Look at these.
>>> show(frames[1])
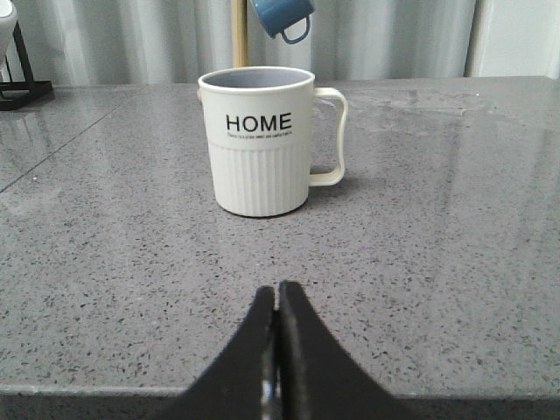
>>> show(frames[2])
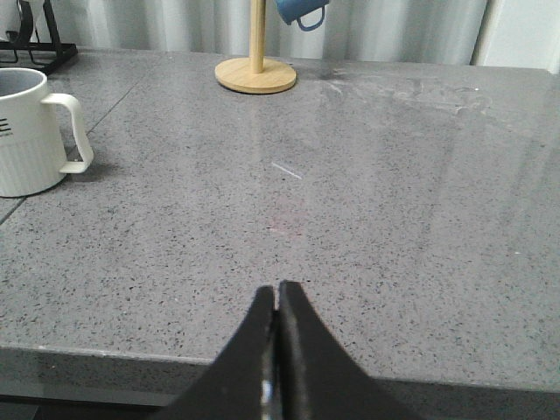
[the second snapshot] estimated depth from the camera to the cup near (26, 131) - 37 cm
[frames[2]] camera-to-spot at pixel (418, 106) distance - 62 cm
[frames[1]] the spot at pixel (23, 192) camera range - 37 cm
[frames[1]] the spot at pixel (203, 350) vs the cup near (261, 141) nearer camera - the spot at pixel (203, 350)
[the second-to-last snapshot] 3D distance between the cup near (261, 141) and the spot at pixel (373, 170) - 14 cm
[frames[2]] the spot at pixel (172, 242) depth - 36 cm
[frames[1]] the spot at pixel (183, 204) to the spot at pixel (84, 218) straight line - 7 cm
